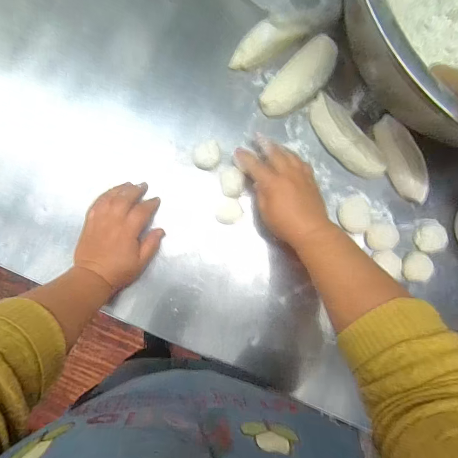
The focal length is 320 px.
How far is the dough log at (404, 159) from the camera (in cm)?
45.9
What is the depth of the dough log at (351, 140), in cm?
45.5
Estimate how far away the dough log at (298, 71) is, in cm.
44.6
